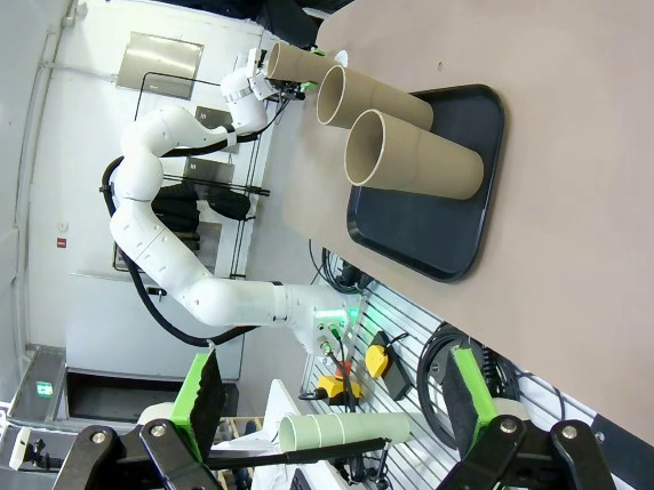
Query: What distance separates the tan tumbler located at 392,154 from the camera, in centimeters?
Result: 41.2
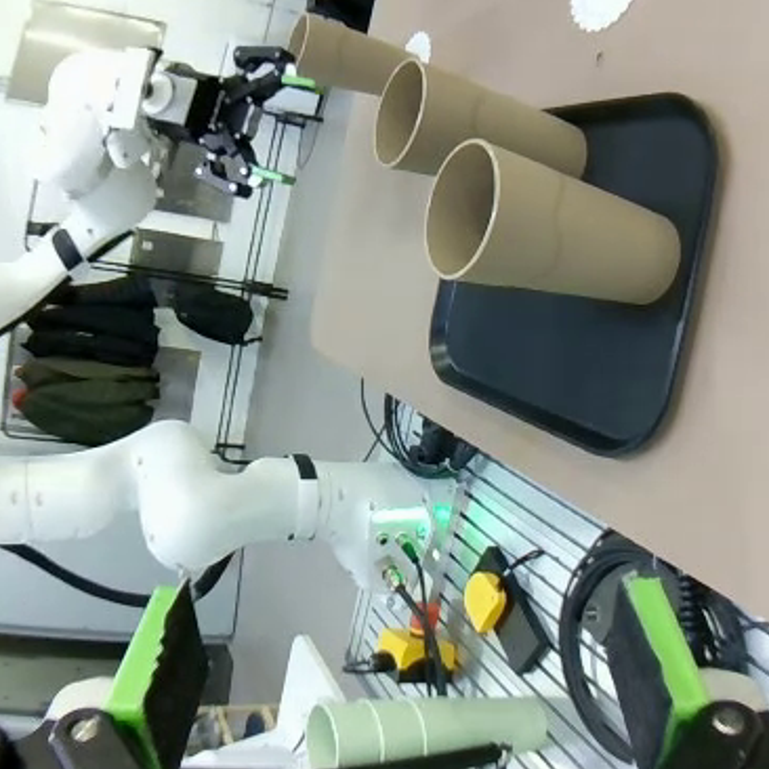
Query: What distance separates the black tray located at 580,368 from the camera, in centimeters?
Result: 57.3
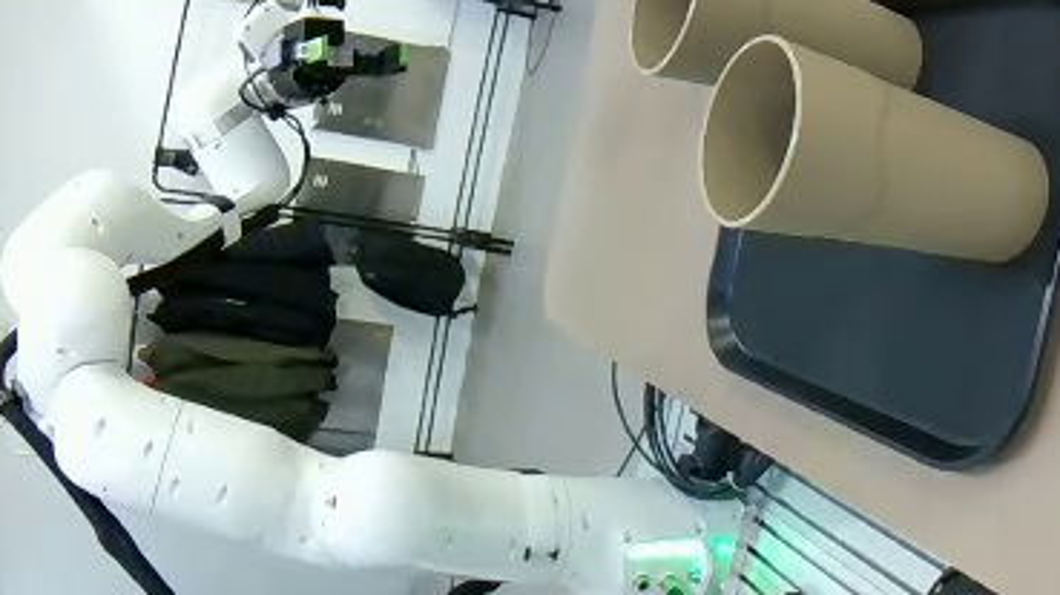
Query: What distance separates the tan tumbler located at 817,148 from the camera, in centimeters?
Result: 41.3
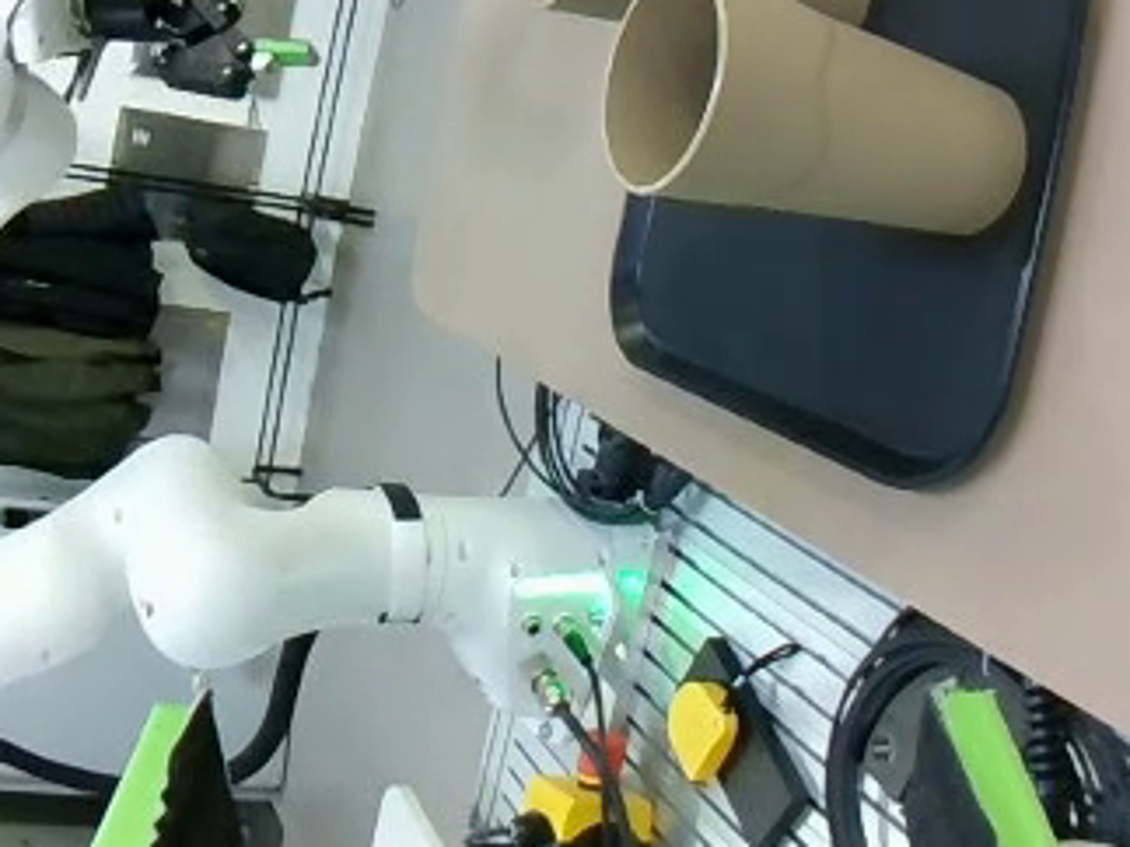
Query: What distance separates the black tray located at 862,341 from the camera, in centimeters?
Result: 57.4
